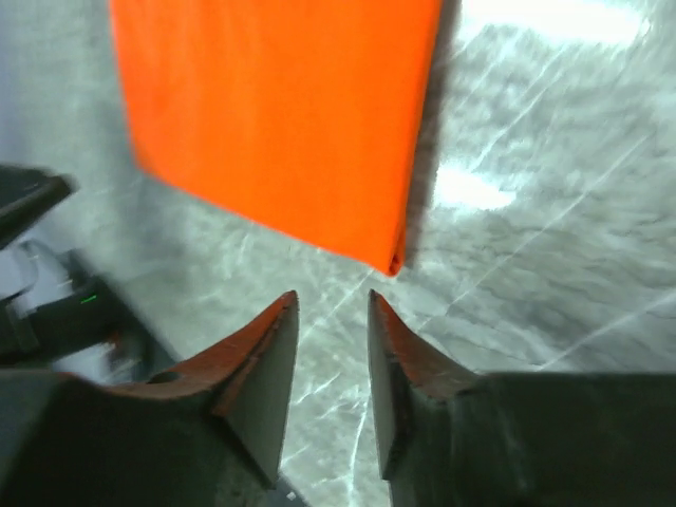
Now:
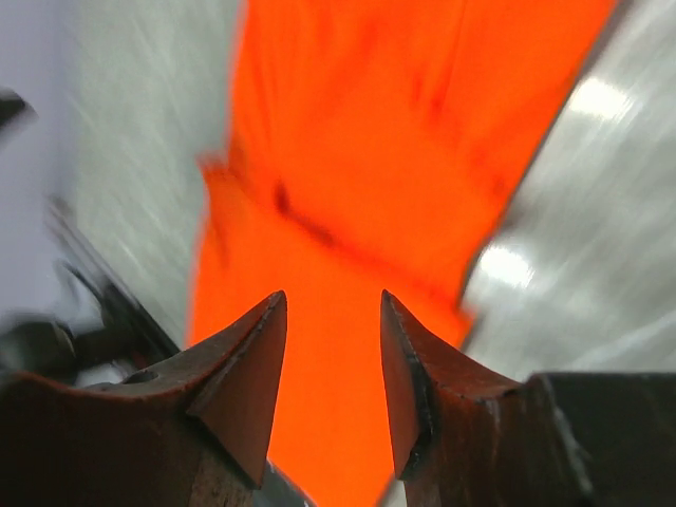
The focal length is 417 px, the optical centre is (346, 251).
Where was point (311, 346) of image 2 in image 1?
hidden
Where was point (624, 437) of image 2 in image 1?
on the gripper
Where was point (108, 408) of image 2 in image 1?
on the gripper
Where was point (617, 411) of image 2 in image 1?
on the gripper
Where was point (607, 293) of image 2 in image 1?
[646, 224]
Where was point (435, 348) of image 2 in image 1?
on the gripper
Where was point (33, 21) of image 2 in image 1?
out of view
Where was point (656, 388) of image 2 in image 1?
on the gripper
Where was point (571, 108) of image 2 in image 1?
out of view
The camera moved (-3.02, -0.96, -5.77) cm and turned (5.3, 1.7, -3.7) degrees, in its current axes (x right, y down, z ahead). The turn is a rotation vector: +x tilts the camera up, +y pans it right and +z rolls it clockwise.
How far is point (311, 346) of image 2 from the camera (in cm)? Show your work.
Same point in image 1: hidden, so can't triangulate
Depth by eye: about 31.2 cm
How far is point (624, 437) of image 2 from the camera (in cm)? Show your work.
Same point in image 1: it moves with the camera, so can't triangulate
Depth by eye: about 3.0 cm
